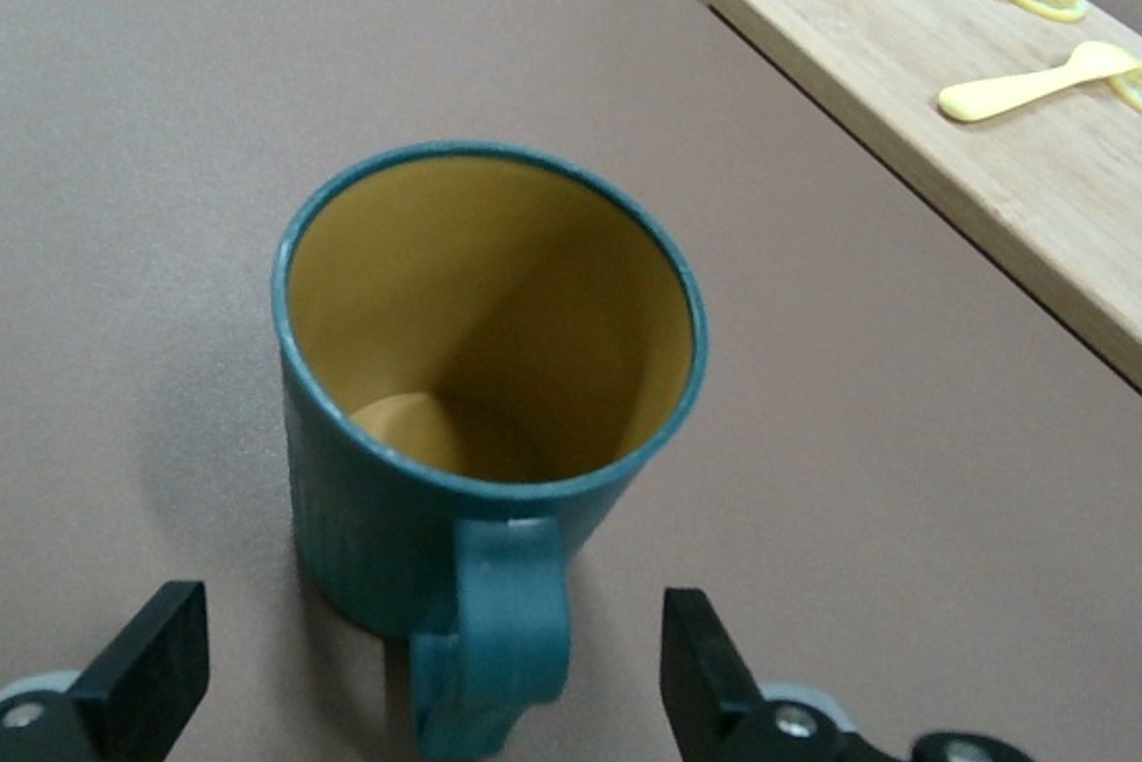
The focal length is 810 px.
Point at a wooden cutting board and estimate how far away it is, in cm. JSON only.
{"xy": [874, 32], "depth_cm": 40.6}
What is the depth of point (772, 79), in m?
0.392
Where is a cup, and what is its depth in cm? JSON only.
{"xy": [491, 321], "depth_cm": 21.6}
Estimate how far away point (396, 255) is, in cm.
19.1
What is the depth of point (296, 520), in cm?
19.6
